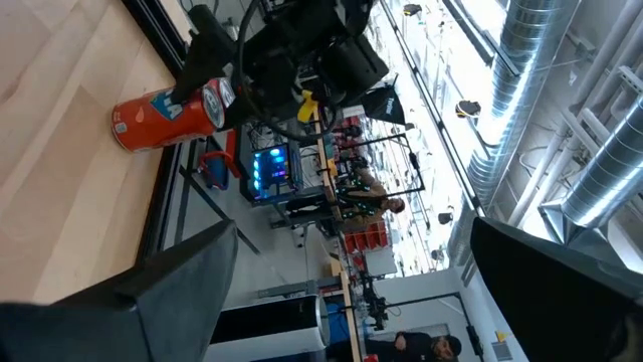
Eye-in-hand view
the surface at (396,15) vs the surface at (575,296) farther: surface at (396,15)
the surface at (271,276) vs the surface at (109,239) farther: surface at (271,276)
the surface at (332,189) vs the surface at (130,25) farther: surface at (332,189)
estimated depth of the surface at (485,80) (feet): 11.6
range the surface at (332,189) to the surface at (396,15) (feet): 10.7
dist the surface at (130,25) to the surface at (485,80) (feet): 12.5
